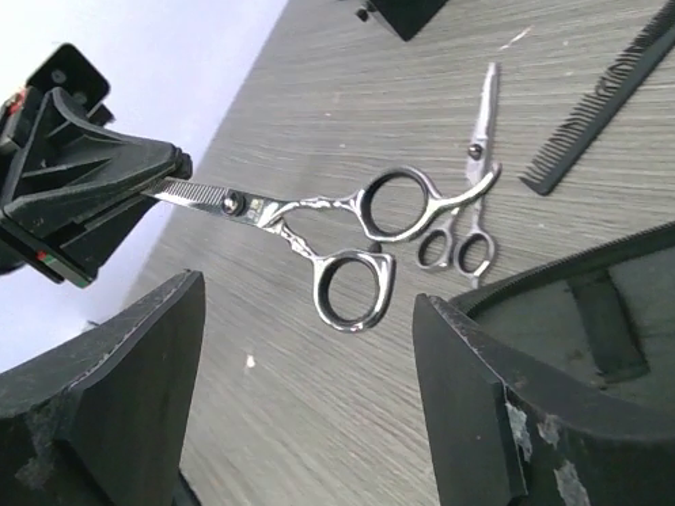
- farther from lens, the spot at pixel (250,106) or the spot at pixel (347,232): the spot at pixel (250,106)
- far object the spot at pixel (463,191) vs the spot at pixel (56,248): the spot at pixel (463,191)
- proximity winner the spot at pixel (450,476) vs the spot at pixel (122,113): the spot at pixel (450,476)
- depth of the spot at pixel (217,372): 472 mm
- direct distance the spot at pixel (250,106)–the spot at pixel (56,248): 437 mm
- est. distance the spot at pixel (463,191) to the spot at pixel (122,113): 513 mm
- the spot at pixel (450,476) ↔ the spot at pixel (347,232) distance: 315 mm
